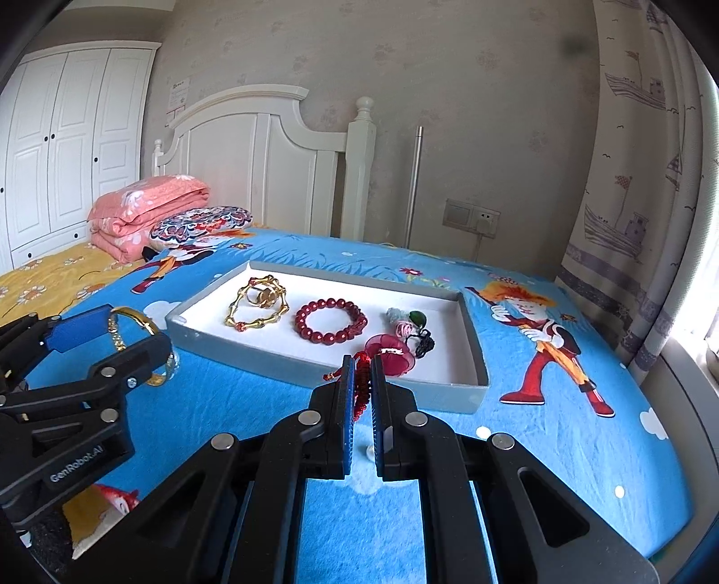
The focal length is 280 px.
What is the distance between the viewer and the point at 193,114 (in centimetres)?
104.4

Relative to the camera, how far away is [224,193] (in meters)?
1.13

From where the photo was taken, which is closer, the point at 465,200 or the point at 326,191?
the point at 465,200

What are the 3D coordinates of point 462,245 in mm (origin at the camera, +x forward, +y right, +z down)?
(855, 328, -169)

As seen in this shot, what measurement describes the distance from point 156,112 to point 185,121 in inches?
25.69

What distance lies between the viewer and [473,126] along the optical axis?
27.33 inches

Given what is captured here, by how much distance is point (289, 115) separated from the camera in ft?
2.86

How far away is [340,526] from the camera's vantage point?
117mm

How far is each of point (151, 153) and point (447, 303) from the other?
7.330 feet

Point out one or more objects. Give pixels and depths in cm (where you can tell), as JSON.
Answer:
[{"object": "red cord bracelet", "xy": [360, 395]}, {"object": "white-lined tray", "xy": [252, 364], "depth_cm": 21.6}]

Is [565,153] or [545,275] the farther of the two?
[545,275]

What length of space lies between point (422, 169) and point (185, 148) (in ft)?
4.30

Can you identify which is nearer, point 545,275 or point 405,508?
point 405,508

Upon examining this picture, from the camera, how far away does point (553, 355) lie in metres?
0.28

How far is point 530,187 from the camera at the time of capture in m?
0.69

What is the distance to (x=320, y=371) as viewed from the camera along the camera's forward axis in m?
0.20

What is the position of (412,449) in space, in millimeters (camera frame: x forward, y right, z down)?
(67, 14, 42)

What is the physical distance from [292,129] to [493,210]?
0.78 m
